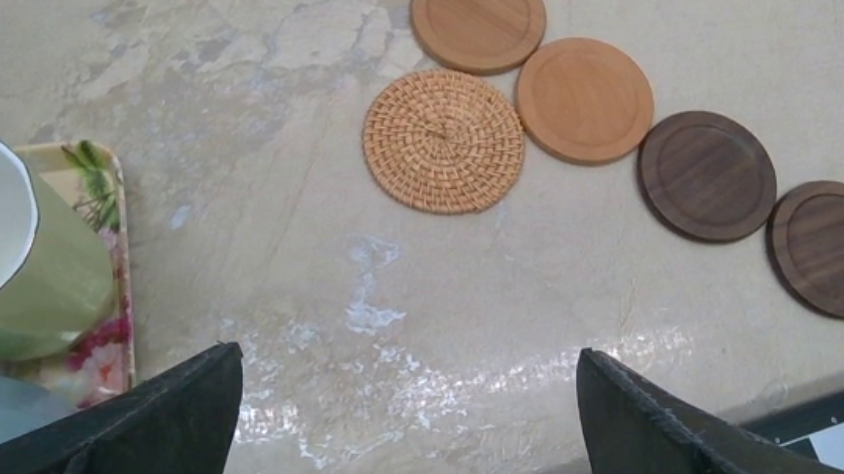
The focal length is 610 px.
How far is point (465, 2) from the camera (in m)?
0.40
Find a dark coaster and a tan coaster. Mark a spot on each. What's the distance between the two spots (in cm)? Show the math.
Dark coaster: pixel (708, 177), depth ≈ 38.1 cm
Tan coaster: pixel (443, 146), depth ≈ 37.3 cm
Gap in the image plane ≈ 16.7 cm
Depth gap = 38.1 − 37.3 = 0.8 cm
Distance = √(gap in the image plane² + depth gap²) = √(16.7² + 0.8²) = 16.7 cm
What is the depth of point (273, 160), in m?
0.37
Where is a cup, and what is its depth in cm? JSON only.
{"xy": [19, 268], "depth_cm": 22.2}
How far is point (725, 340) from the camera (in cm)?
35.7
